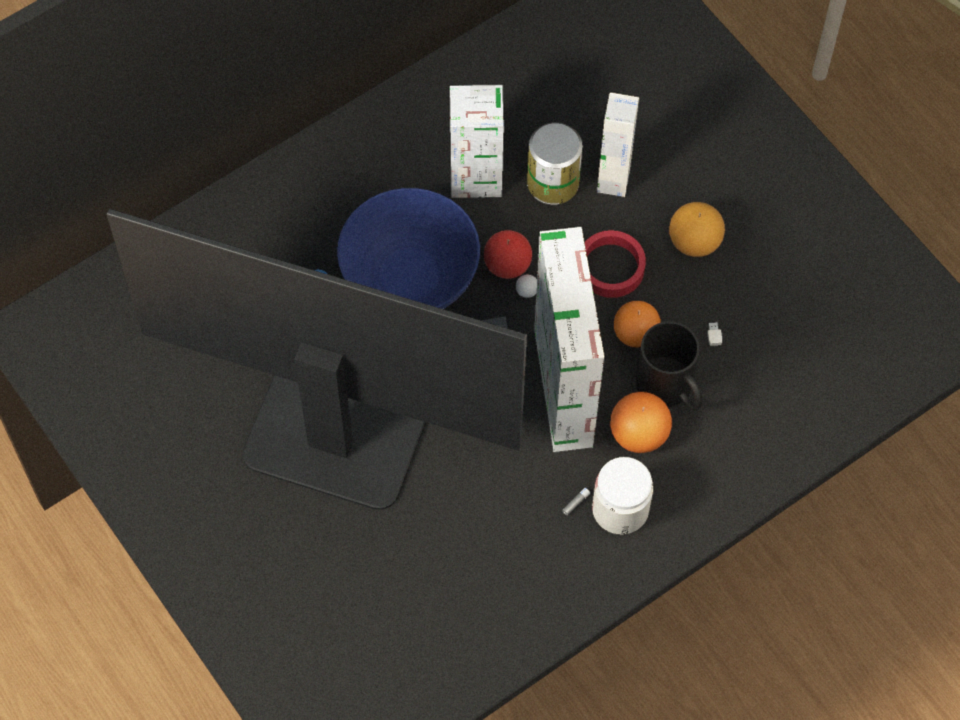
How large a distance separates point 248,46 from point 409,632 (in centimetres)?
83.3

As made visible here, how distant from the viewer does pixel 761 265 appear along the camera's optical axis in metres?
3.140

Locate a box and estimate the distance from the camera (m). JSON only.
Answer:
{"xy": [476, 140], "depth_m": 3.045}

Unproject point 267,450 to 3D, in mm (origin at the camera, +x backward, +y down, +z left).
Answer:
(-3003, 122, 286)

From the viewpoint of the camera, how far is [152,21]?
9.432 ft

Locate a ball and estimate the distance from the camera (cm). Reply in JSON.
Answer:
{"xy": [526, 286], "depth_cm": 309.0}

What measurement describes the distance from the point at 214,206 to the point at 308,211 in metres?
0.135

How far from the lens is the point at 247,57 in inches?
121.31

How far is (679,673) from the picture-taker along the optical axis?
367.6cm

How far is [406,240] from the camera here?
3.147 meters

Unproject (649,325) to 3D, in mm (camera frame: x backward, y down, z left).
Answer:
(-3038, -47, -231)

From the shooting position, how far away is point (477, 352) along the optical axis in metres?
2.635

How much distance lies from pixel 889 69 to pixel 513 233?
4.475 ft

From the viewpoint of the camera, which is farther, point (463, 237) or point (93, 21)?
point (463, 237)

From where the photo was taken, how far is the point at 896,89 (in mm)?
4172

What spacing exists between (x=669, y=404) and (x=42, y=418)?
85.4 cm

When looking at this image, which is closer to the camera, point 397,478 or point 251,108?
point 397,478

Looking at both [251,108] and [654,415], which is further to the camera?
[251,108]

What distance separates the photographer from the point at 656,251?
123.99 inches
